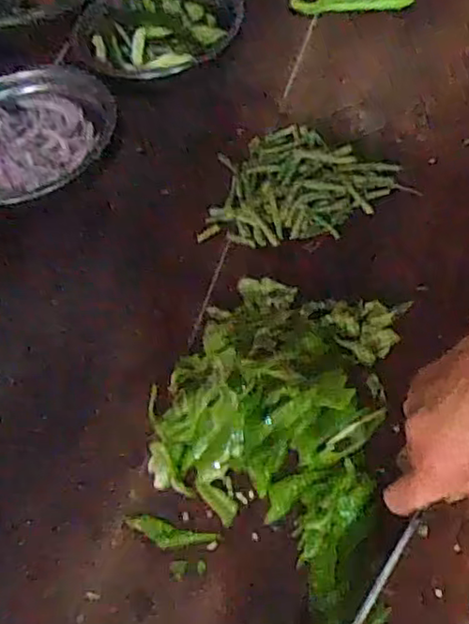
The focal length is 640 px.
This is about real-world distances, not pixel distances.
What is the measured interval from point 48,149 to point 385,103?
36.1 cm

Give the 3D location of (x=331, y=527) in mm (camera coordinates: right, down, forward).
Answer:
(69, 154, 442)

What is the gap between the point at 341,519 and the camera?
1.450 ft

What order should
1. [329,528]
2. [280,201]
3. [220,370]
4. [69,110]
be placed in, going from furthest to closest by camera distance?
1. [69,110]
2. [280,201]
3. [220,370]
4. [329,528]

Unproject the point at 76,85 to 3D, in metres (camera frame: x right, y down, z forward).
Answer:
(-0.163, -0.238, 0.702)

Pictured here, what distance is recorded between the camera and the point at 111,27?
0.704 meters

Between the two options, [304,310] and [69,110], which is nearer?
[304,310]

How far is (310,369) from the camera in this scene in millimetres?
500

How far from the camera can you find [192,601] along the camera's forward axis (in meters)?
0.449

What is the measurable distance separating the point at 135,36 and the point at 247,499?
49.7cm

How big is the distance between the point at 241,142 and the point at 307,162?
7.6 centimetres

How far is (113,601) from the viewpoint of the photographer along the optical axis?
457 mm

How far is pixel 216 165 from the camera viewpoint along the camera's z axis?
0.649 metres

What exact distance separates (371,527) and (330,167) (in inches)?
13.76

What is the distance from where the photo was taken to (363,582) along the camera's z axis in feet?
1.374

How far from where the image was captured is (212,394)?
490 mm

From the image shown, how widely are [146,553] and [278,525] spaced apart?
0.098m

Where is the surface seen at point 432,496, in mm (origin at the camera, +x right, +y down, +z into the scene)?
(106, 99, 328)

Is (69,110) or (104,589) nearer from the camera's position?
(104,589)

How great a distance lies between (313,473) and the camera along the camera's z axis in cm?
46.9

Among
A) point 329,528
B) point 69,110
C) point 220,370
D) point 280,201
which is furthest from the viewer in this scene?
point 69,110

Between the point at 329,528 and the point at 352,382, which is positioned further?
the point at 352,382

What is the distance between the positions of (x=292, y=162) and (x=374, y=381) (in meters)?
0.251
